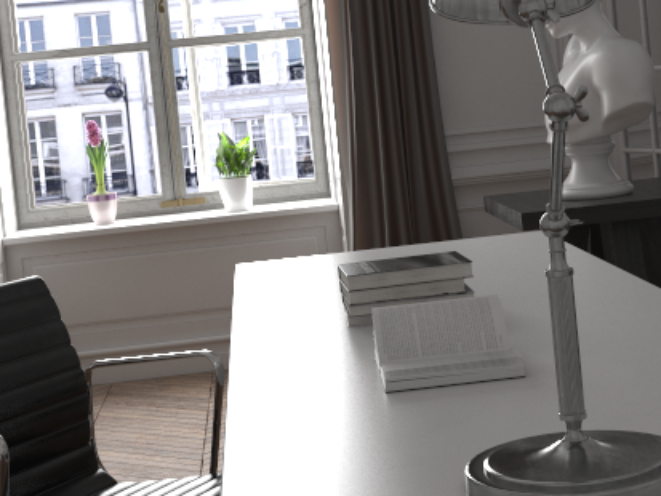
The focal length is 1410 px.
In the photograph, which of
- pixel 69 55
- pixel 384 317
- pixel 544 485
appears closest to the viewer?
pixel 544 485

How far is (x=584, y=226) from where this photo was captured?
501 cm

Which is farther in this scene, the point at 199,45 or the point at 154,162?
the point at 154,162

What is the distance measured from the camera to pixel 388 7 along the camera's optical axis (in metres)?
5.84

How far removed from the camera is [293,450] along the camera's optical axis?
78.3 inches

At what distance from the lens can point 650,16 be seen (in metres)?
5.51

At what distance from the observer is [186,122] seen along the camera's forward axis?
9.52 metres

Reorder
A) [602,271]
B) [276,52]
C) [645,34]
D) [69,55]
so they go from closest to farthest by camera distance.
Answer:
[602,271]
[645,34]
[69,55]
[276,52]

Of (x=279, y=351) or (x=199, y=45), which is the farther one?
(x=199, y=45)

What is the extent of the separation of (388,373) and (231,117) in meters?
7.36

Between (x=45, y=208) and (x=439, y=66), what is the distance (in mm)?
1978

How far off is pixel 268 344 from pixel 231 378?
0.94ft

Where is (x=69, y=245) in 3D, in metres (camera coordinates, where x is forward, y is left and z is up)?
(6.37, 1.15, 0.02)

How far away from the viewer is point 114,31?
30.8 ft

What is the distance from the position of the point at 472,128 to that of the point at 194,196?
1.42 m

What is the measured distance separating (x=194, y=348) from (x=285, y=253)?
0.58 m

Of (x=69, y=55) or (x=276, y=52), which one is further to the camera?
(x=276, y=52)

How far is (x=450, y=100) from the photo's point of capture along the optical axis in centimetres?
605

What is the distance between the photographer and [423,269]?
289 centimetres

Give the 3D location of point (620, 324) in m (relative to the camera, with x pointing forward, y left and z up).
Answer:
(2.62, -0.54, -0.14)

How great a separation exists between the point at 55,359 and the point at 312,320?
546 mm

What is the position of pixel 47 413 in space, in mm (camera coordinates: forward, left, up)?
(2740, 529, -306)

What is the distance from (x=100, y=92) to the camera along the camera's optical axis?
9431 mm
